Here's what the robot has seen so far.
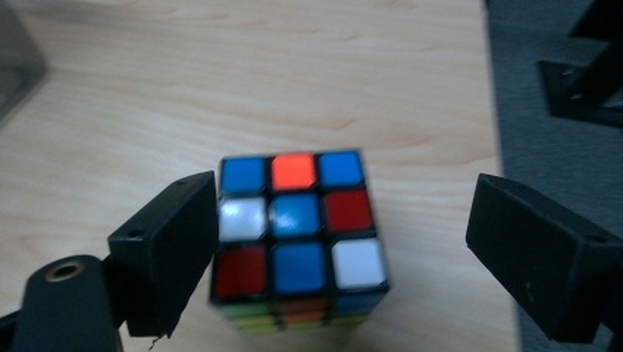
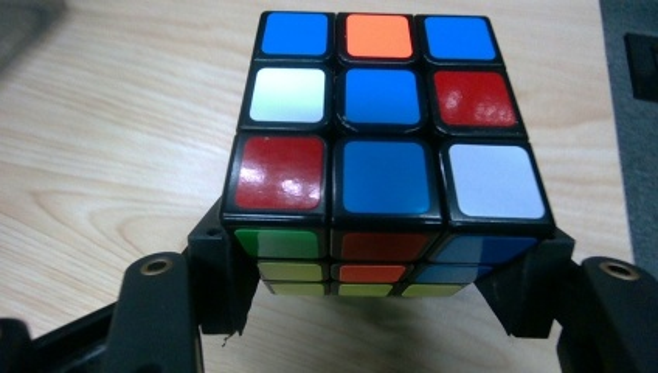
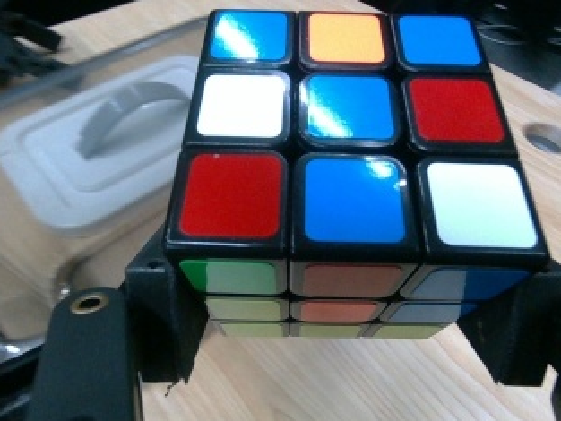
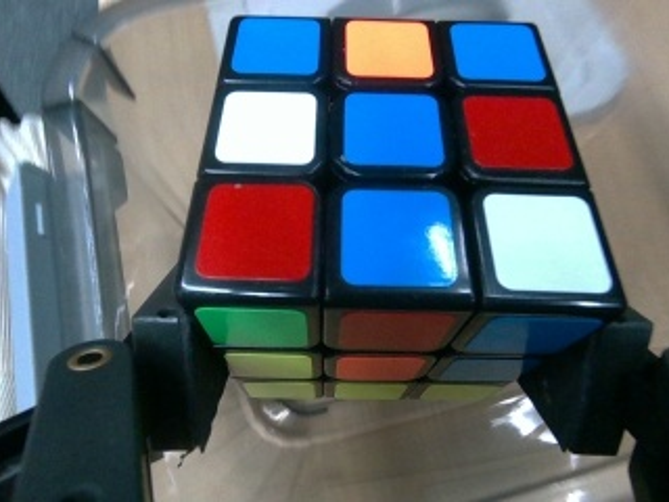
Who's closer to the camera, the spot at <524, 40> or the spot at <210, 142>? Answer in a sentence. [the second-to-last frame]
Out of the spot at <524, 40> and the spot at <210, 142>, closest to the camera is the spot at <210, 142>.
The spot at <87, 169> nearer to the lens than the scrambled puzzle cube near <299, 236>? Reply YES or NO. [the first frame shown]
NO
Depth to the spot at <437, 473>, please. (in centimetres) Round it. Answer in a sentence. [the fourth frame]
The estimated depth of the spot at <437, 473> from the camera is 21 cm.
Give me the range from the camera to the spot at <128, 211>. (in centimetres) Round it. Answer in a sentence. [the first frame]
The distance from the camera to the spot at <128, 211> is 17 cm.
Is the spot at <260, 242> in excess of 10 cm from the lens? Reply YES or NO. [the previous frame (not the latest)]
NO
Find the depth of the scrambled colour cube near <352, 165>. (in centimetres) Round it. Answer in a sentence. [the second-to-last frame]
Relative to the camera, the scrambled colour cube near <352, 165> sits at a depth of 7 cm.
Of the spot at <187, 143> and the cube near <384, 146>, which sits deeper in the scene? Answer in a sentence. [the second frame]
Between the spot at <187, 143> and the cube near <384, 146>, the one lying at greater depth is the spot at <187, 143>.
